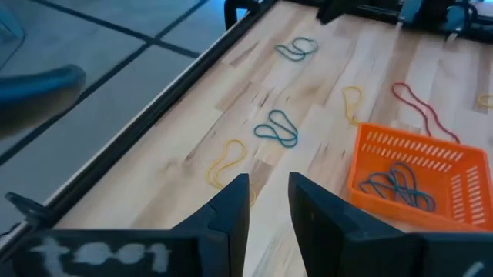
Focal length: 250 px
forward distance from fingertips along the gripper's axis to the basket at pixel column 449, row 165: 21.2 cm
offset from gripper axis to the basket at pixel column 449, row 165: right: 26.6 cm, down: 9.1 cm
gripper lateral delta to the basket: right: 26.6 cm
